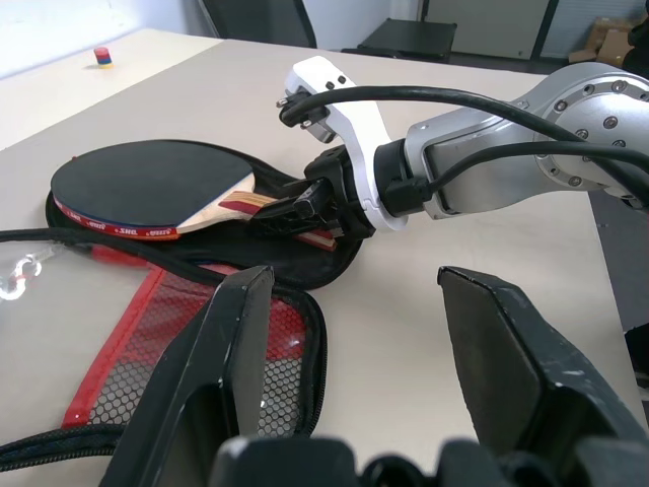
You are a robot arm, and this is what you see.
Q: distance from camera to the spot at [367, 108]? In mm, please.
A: 241 millimeters or so.
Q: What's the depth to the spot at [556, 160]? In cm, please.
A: 19.8 centimeters, roughly.
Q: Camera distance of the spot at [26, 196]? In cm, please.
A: The camera is 36.2 centimeters from the spot at [26, 196].
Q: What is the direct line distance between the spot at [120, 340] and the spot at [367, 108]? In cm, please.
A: They're about 19.8 centimeters apart.
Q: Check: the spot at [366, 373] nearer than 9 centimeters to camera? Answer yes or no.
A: No
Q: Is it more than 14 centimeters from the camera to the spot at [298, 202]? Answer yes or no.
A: Yes
